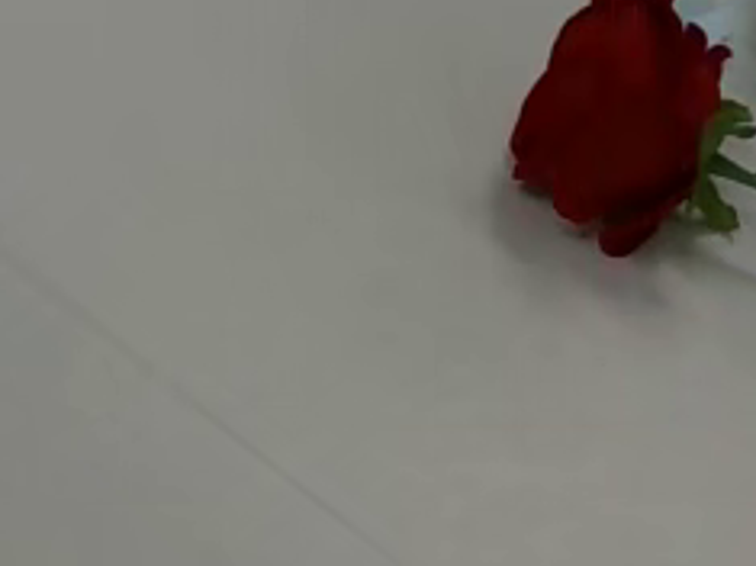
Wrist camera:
The physical width of the red flower near (619, 110) comes out to 57 mm.
From the viewpoint of this photo, the red flower near (619, 110) is 407 mm away.
